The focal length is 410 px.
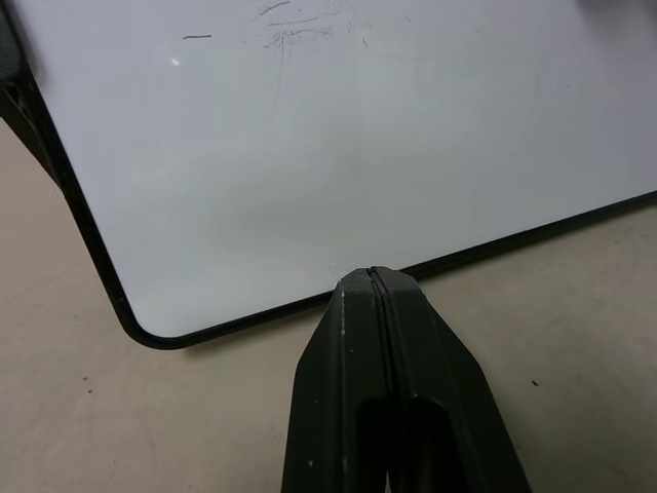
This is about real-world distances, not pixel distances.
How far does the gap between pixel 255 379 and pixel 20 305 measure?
0.328ft

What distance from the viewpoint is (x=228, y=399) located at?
0.386ft

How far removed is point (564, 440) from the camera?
10.1 cm

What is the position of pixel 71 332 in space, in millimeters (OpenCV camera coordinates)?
(-89, 29, 138)

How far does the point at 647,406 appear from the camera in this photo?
10.5cm

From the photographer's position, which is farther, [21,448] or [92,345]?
[92,345]

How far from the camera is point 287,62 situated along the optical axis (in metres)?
0.10

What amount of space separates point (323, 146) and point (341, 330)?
0.193ft

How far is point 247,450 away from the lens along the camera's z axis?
107 millimetres

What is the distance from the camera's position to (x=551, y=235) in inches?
6.15

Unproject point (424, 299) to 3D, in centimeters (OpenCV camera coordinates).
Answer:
(1.8, 1.0, 7.6)

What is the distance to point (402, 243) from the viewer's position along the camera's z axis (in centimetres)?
12.4

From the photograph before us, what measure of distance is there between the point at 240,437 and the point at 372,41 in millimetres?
113

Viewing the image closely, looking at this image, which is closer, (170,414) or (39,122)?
(39,122)

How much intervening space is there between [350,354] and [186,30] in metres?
0.08

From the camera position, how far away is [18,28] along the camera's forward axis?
0.09m

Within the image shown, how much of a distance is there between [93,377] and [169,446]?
36 mm

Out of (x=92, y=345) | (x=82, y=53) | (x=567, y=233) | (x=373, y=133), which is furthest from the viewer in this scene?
(x=567, y=233)

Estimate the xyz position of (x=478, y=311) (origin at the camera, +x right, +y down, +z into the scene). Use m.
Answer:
(0.050, 0.021, 0.134)

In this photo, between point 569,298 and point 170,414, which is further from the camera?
point 569,298

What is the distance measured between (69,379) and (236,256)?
0.07 m

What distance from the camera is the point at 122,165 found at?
0.10m

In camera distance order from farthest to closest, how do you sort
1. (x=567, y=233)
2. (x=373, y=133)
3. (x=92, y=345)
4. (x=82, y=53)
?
1. (x=567, y=233)
2. (x=92, y=345)
3. (x=373, y=133)
4. (x=82, y=53)
